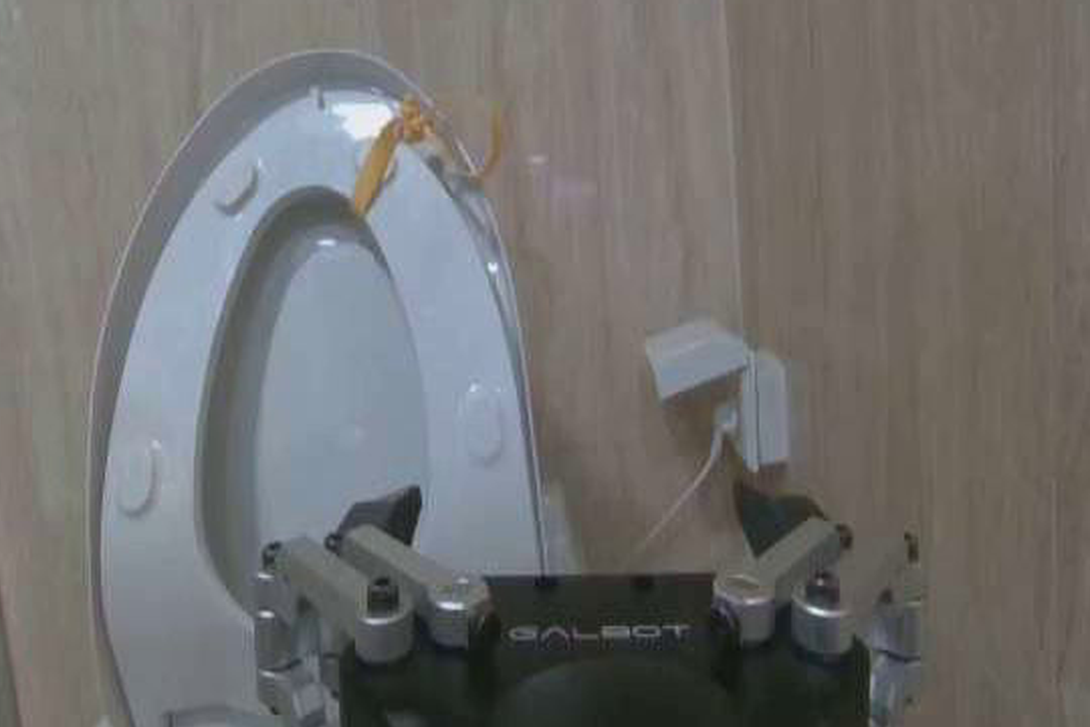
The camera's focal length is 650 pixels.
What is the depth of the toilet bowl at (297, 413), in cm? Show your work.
Real span: about 38.2 cm
Edges: (90, 432), (524, 393)
Span in pixels = sqrt((524 - 90)^2 + (432 - 393)^2) = 436 px
Distance from the camera = focal length * real span / span in pixels = 650 * 38.2 / 436 = 56.9 cm
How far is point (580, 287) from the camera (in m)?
0.887
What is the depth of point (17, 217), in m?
0.862
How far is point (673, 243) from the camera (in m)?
0.888
